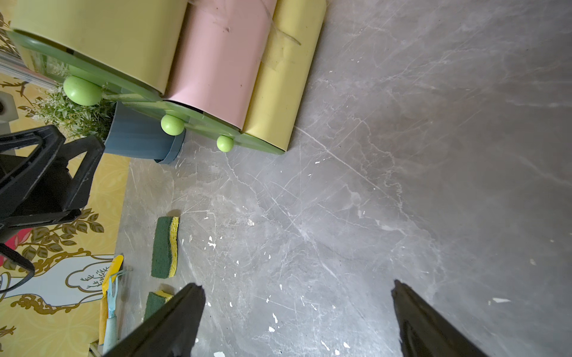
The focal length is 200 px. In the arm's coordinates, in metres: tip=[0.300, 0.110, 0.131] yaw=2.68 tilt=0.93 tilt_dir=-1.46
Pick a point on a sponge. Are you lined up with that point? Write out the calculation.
Sponge: pixel (164, 264)
Spot straight below the gripper: (370, 267)
Offset right in the image ≈ -0.391 m
Offset up in the image ≈ -0.022 m
Image right, in the arm's axes = (cos(yaw), sin(yaw)) = (cos(2.68), sin(2.68)) = (-0.895, 0.445)
Image up, in the arm's axes = (-sin(yaw), cos(yaw)) = (-0.445, -0.895)
Move = offset right × image right + offset up × image up = -0.391 × (-0.895, 0.445) + (-0.022) × (-0.445, -0.895) = (0.360, -0.154) m
Goal = tip + move = (0.300, 0.110) + (0.360, -0.154) = (0.660, -0.044) m
Length of the move = √(0.360² + (-0.154)²) = 0.392 m
Lined up (within 0.02 m)? 0.392 ≥ 0.02, so no
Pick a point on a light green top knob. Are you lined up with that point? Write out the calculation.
Light green top knob: pixel (84, 92)
Spot straight below the gripper: (370, 267)
Offset right in the image ≈ -0.160 m
Offset up in the image ≈ 0.131 m
Image right, in the arm's axes = (cos(yaw), sin(yaw)) = (cos(2.68), sin(2.68)) = (-0.895, 0.445)
Image up, in the arm's axes = (-sin(yaw), cos(yaw)) = (-0.445, -0.895)
Move = offset right × image right + offset up × image up = -0.160 × (-0.895, 0.445) + 0.131 × (-0.445, -0.895) = (0.085, -0.188) m
Goal = tip + move = (0.300, 0.110) + (0.085, -0.188) = (0.385, -0.078) m
Length of the move = √(0.085² + (-0.188)²) = 0.206 m
Lined up (within 0.02 m)? 0.206 ≥ 0.02, so no
